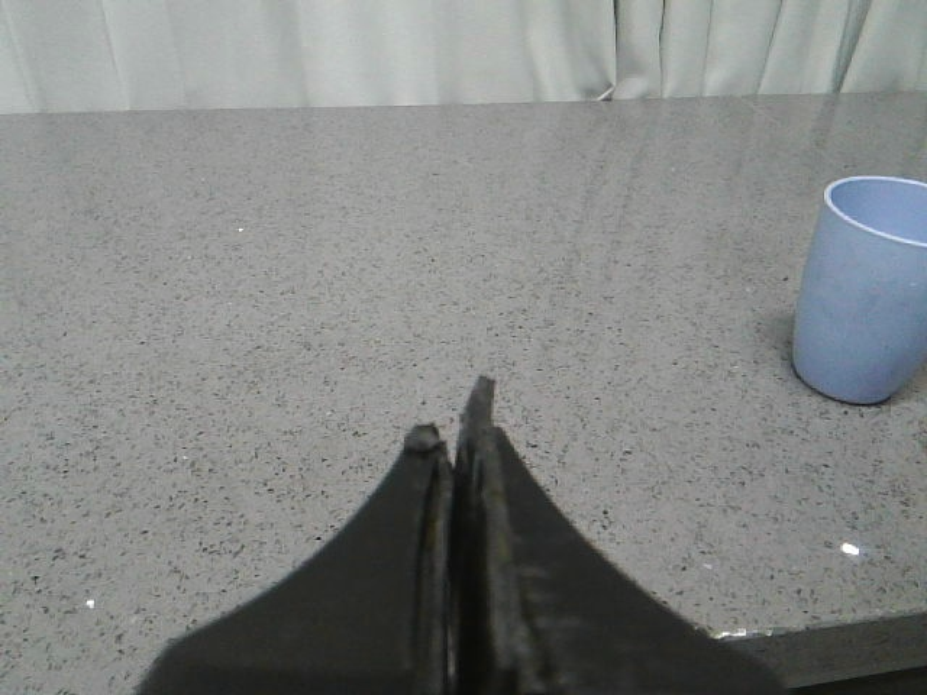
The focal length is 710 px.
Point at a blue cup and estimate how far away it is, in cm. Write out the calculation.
Location: (866, 298)
Endpoints: (859, 177), (859, 404)
Apparent size = 404 − 177 = 227 px
True size ≈ 12.0 cm
Depth = focal length × true size ÷ apparent size = 710 × 12.0 ÷ 227 = 37.5 cm
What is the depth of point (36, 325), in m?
0.436
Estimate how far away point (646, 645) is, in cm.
6.3
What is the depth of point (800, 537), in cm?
31.5
